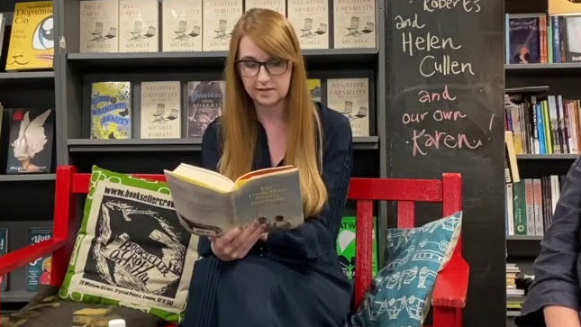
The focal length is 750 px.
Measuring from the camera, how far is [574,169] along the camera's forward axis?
1792 mm

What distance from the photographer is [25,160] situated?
113 inches

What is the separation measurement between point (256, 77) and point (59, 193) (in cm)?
83

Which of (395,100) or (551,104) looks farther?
(551,104)

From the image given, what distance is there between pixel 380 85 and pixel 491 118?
18.3 inches

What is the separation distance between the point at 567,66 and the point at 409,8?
111 centimetres

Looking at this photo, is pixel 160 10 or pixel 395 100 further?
pixel 160 10

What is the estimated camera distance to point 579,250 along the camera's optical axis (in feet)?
5.78

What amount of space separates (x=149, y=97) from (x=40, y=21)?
20.6 inches

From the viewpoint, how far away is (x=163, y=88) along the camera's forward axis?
295cm

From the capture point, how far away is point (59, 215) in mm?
2400

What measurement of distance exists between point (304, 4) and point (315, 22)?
89 millimetres

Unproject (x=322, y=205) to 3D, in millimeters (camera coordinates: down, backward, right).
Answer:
(111, -2028, 84)

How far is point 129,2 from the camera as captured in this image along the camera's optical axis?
9.44 ft

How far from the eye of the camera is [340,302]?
2017 mm

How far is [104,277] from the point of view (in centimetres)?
225

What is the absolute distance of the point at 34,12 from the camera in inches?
113

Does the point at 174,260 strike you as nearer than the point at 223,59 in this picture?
Yes

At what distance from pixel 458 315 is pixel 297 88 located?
735mm

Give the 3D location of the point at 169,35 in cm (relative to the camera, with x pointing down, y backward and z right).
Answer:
(-50, -289, -47)

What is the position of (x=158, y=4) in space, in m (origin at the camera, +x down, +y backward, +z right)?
(-0.62, -2.89, -0.52)
